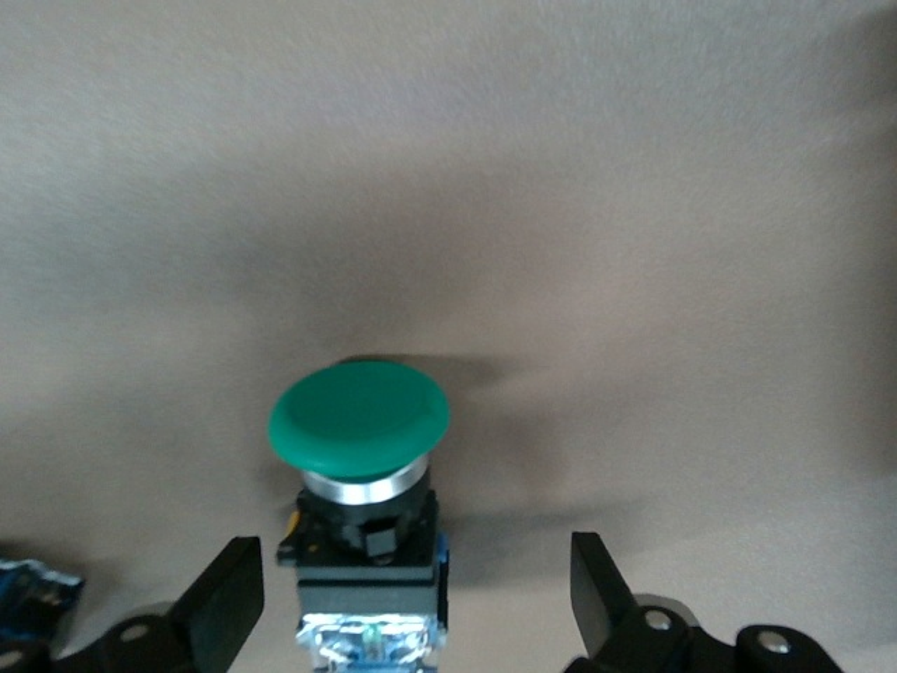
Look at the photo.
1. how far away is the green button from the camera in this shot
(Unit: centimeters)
approx. 11.5 cm
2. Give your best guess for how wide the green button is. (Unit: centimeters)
approx. 3.8 cm
